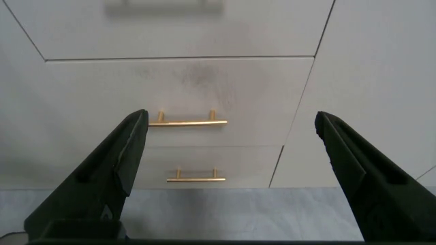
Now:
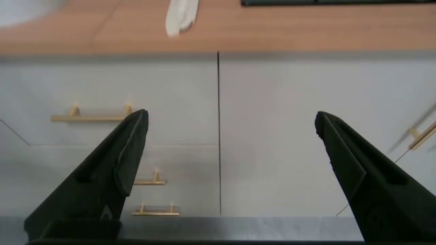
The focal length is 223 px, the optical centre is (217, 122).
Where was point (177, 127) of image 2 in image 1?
[259, 37]
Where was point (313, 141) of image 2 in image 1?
out of view
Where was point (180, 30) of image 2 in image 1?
out of view
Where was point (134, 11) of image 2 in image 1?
out of view
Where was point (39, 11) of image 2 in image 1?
out of view
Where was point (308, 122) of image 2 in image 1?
out of view
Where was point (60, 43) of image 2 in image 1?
out of view
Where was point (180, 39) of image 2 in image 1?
out of view
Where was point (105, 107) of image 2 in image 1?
out of view
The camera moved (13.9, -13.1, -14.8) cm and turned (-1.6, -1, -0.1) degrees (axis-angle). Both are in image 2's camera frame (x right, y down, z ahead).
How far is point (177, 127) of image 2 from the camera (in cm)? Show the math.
In image 1: (259, 37)
Lens distortion: small
Corrected for the turn = (259, 37) rotated by (1.6, 1, 0.1) degrees = (264, 30)
Shift in y = 30 − 127 = -97 px
Pixels from centre = 30 − 122 = -92 px
Depth = (focal length × move down − pixels from centre × move ahead) ÷ shift = (223 × (-13.1) − (-92) × (-14.8)) ÷ (-97) = (-2921.3 − 1361.6) ÷ (-97) = -4282.9 ÷ (-97) = 44.2 cm
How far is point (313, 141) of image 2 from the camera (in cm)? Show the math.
In image 1: out of view, so can't triangulate
Depth by eye ≈ 47.6 cm
